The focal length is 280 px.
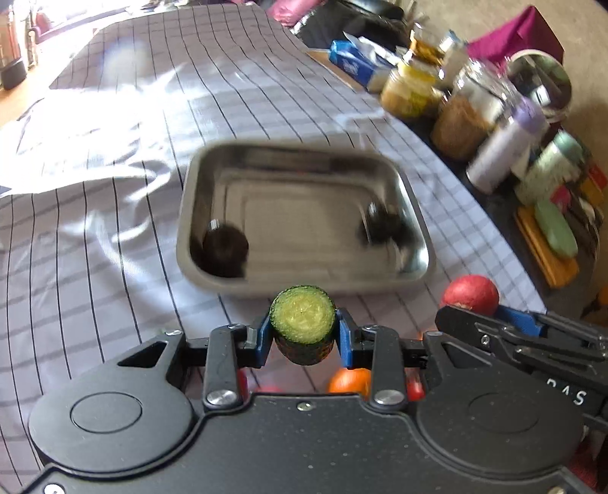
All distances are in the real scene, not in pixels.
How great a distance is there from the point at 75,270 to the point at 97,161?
157 mm

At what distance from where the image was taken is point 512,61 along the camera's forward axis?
493mm

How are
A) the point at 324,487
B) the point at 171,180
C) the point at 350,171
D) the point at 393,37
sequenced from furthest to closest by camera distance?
1. the point at 393,37
2. the point at 350,171
3. the point at 171,180
4. the point at 324,487

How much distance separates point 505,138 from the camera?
13.73 inches

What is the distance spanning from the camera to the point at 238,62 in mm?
476

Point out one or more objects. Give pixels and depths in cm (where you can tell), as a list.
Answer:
- tissue box [357, 63]: 50.5 cm
- steel tray [304, 278]
- checked grey cloth [114, 228]: 24.2 cm

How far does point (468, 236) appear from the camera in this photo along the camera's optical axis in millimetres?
356

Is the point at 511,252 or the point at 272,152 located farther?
the point at 511,252

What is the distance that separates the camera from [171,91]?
0.380 m

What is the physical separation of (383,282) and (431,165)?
0.922 ft

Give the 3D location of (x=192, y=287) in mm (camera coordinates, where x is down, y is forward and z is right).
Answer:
(35, 235, -101)

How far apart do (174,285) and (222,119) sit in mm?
238

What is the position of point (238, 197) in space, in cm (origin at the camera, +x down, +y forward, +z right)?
(-5.4, 29.3, -7.3)

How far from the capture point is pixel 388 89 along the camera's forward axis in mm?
458

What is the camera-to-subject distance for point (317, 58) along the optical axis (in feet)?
1.869

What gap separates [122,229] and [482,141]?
1.832ft

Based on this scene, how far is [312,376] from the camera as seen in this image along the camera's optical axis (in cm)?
21.8

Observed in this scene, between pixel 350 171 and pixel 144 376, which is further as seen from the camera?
pixel 350 171
